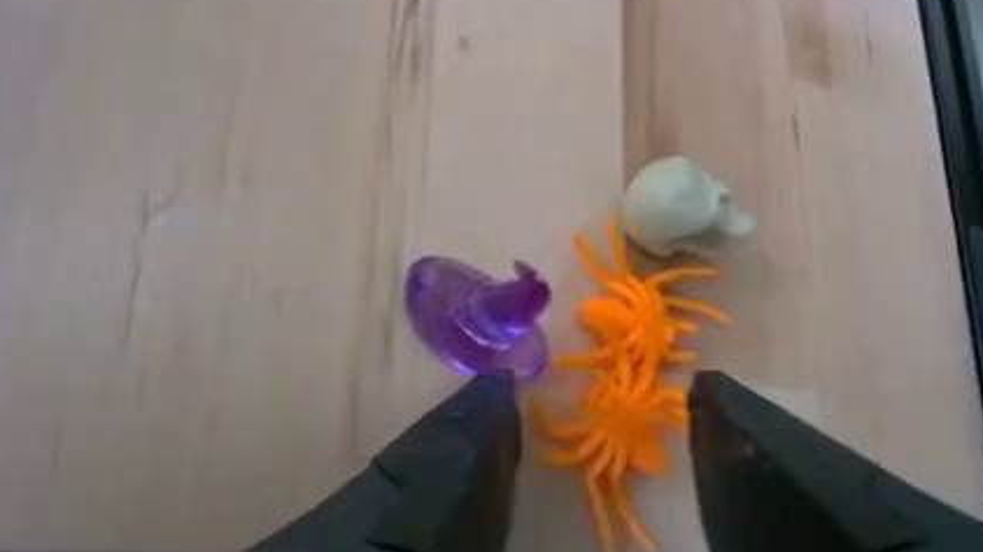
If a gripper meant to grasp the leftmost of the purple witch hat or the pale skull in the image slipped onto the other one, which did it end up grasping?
The pale skull

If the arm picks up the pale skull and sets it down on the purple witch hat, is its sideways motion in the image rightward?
No

